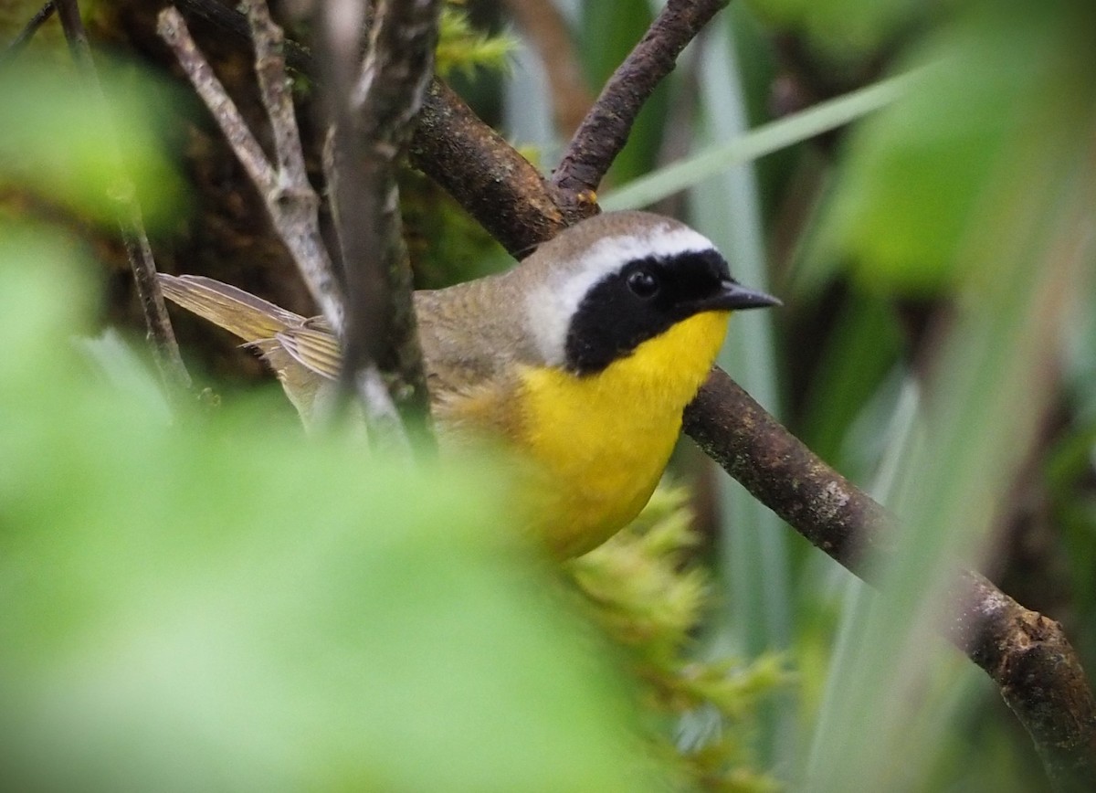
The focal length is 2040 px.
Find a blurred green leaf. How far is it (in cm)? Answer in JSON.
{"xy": [754, 143], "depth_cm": 41.7}
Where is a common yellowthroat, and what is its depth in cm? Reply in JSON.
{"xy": [546, 361], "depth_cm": 36.9}
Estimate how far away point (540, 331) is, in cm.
37.4
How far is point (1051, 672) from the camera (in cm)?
32.2
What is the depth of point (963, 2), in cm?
17.8
